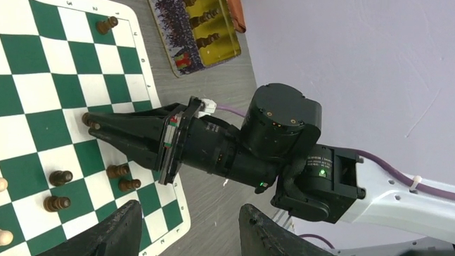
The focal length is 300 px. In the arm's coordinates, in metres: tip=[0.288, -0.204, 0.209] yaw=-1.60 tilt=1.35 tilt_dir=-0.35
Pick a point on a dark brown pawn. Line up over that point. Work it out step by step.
Dark brown pawn: at (56, 203)
Going straight down, the gripper lands at: (6, 229)
Error right in the picture ≈ 0.034 m
Error up in the picture ≈ 0.026 m
Picture right, in the arm's axes = (cos(yaw), sin(yaw)) = (cos(-1.60), sin(-1.60)) = (-0.029, -1.000)
Picture up, in the arm's axes = (-sin(yaw), cos(yaw)) = (1.000, -0.029)
Move = error right × picture right + error up × picture up = 0.034 × (-0.029, -1.000) + 0.026 × (1.000, -0.029) = (0.025, -0.035) m
Goal = tip + move = (0.288, -0.204) + (0.025, -0.035) = (0.313, -0.239) m
Length of the move = √(0.025² + (-0.035)²) = 0.043 m
Lined up before the move (within 0.02 m)? 0.043 ≥ 0.02, so no
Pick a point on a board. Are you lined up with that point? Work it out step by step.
Board: at (46, 71)
Going straight down, the gripper lands at: (6, 229)
Error right in the picture ≈ 0.006 m
Error up in the picture ≈ 0.159 m
Picture right, in the arm's axes = (cos(yaw), sin(yaw)) = (cos(-1.60), sin(-1.60)) = (-0.029, -1.000)
Picture up, in the arm's axes = (-sin(yaw), cos(yaw)) = (1.000, -0.029)
Move = error right × picture right + error up × picture up = 0.006 × (-0.029, -1.000) + 0.159 × (1.000, -0.029) = (0.159, -0.011) m
Goal = tip + move = (0.288, -0.204) + (0.159, -0.011) = (0.447, -0.215) m
Length of the move = √(0.159² + (-0.011)²) = 0.159 m
Lined up (within 0.02 m)? 0.159 ≥ 0.02, so no
